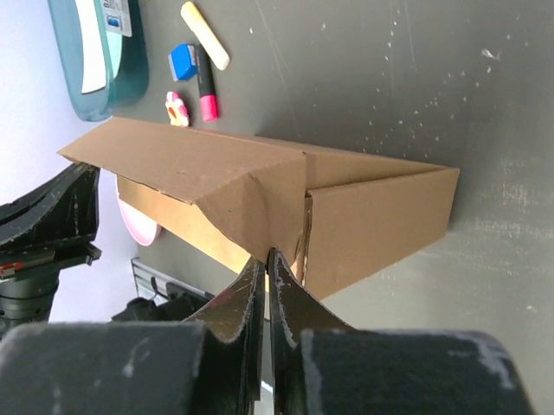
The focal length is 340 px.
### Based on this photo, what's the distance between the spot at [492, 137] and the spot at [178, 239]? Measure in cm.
57.0 cm

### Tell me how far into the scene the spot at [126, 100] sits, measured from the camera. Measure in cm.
63.1 cm

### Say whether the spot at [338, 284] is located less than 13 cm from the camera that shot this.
no

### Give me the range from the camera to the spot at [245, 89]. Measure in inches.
17.5 in

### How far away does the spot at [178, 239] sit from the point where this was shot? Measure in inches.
26.8 in

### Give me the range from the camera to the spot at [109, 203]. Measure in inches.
32.9 in

